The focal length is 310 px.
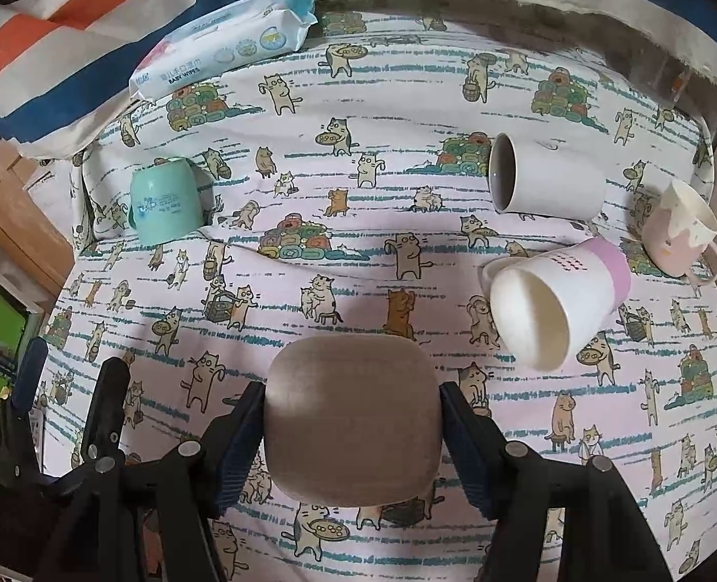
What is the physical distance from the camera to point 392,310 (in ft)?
0.809

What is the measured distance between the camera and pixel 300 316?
0.841 ft

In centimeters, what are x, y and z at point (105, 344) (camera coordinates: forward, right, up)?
(26.6, -28.6, -5.7)

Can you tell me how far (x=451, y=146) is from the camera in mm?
321

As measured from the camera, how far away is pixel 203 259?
293 mm

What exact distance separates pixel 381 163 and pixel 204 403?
0.312 metres

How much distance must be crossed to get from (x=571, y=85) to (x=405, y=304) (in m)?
0.296

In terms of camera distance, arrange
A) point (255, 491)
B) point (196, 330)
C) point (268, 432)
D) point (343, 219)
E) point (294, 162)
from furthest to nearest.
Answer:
point (294, 162) → point (343, 219) → point (196, 330) → point (255, 491) → point (268, 432)

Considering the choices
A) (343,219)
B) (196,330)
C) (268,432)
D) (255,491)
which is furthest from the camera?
(343,219)

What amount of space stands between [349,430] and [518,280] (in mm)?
175

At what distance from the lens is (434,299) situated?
9.65 inches

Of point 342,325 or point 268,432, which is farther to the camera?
point 342,325

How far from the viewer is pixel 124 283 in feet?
1.018

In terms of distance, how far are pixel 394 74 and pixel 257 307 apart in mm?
255

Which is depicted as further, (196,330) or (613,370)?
(196,330)

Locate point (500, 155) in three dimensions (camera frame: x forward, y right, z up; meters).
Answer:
(0.292, 0.154, 0.149)

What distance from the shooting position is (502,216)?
0.964ft

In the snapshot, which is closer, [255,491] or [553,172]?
[255,491]

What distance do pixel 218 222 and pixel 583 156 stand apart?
0.403m

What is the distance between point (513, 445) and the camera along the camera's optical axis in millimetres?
72

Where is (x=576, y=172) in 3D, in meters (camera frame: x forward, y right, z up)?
(0.229, 0.206, 0.115)

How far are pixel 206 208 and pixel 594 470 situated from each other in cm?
42.2

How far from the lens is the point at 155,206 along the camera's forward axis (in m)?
0.289
